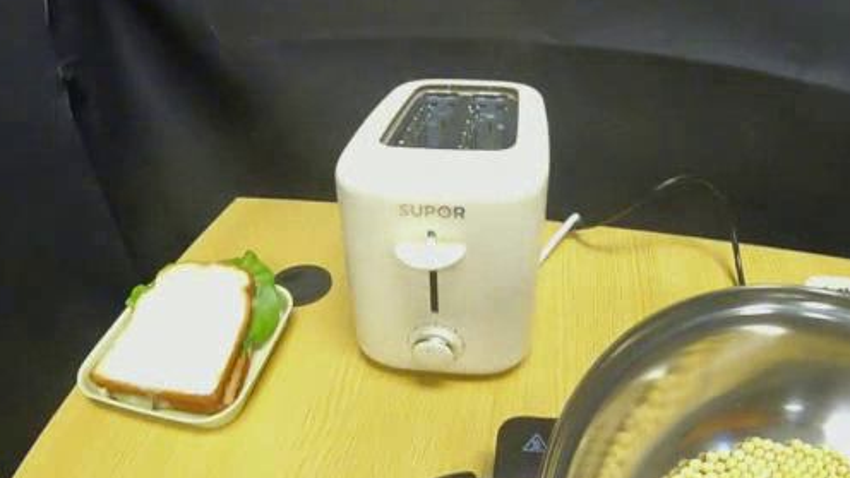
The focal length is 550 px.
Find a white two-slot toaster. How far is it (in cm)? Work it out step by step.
Position in the image: (441, 223)
Opposite edges: (341, 228), (544, 228)
Size in the image = 544 - 341 = 203 px
Real size ≈ 11.0 cm
Depth = focal length * real size / size in the image = 550 * 11.0 / 203 = 29.8 cm
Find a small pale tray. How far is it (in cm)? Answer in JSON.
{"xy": [189, 418], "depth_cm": 29.0}
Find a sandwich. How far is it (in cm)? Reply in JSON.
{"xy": [184, 333], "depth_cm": 31.5}
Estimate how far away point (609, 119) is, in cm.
52.6
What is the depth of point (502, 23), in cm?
46.7
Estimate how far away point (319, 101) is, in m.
0.517
